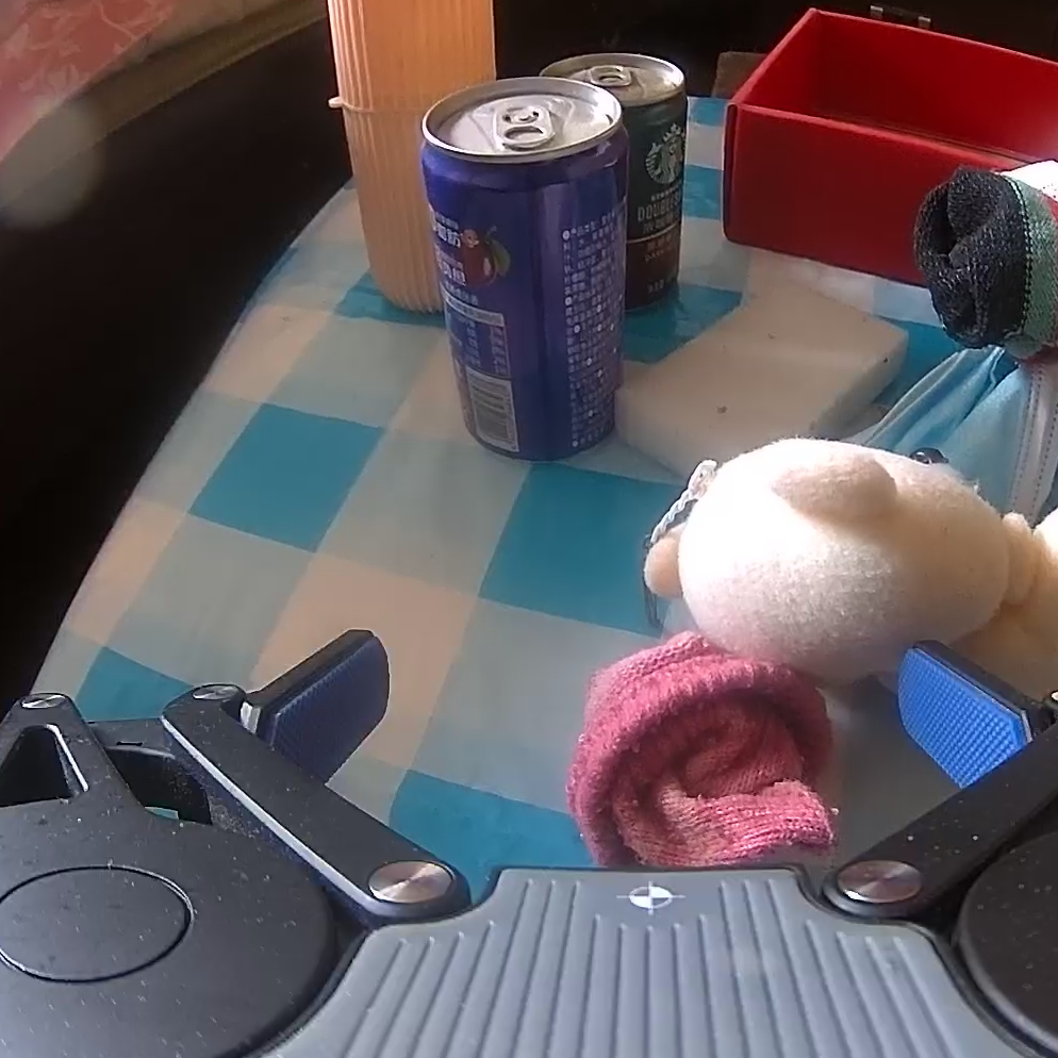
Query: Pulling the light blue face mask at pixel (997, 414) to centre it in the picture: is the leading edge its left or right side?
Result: left
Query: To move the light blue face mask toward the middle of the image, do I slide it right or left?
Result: left
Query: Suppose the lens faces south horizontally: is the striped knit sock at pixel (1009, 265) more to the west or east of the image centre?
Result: west
